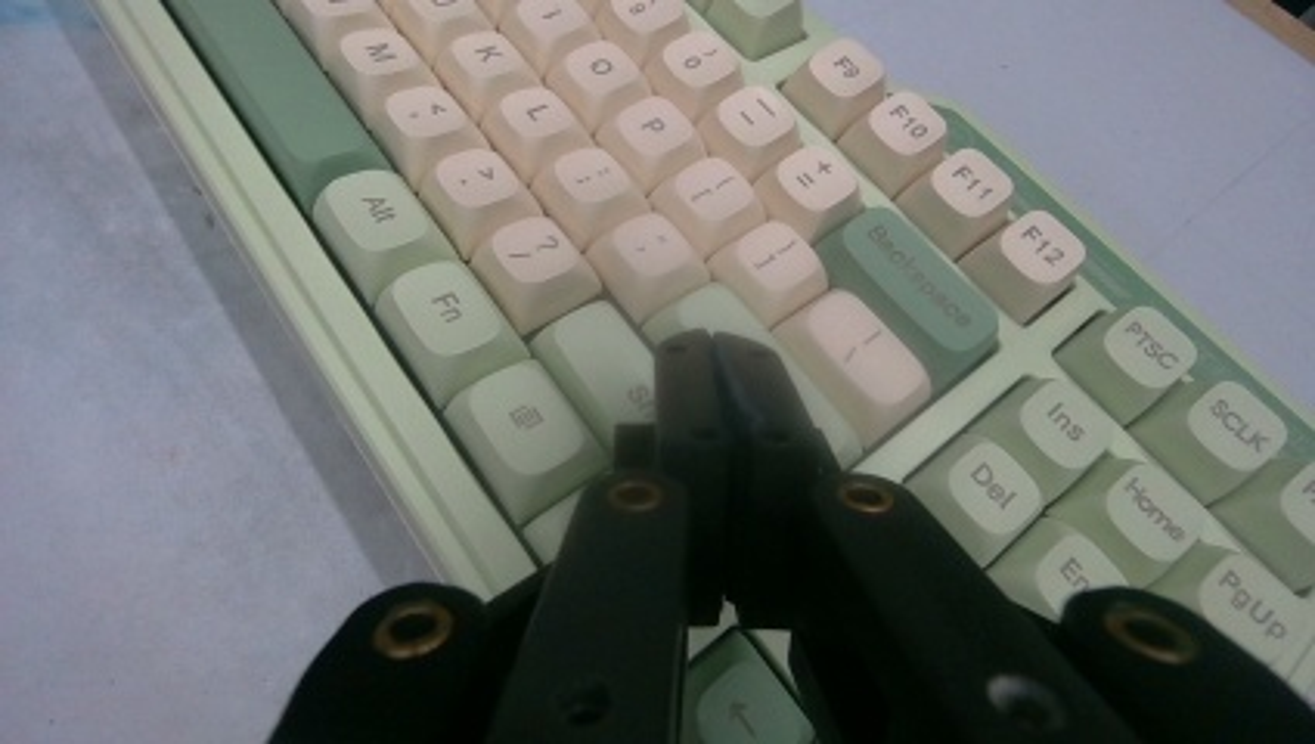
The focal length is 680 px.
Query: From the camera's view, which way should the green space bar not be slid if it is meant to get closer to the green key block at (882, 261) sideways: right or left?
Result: left
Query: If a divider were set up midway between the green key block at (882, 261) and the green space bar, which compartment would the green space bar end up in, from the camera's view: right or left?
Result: left
